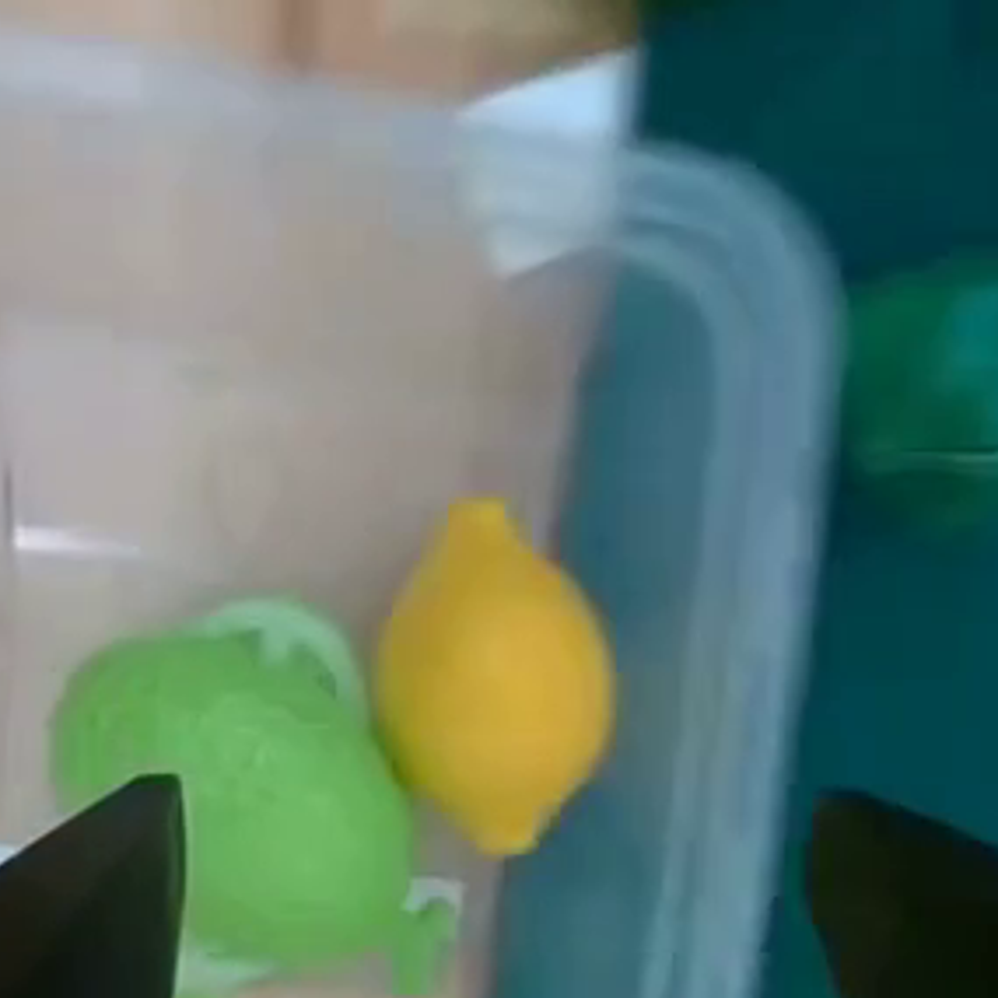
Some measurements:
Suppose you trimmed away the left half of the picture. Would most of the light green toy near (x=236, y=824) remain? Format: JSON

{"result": "no"}

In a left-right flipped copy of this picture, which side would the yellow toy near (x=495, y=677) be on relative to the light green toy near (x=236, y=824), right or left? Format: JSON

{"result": "left"}

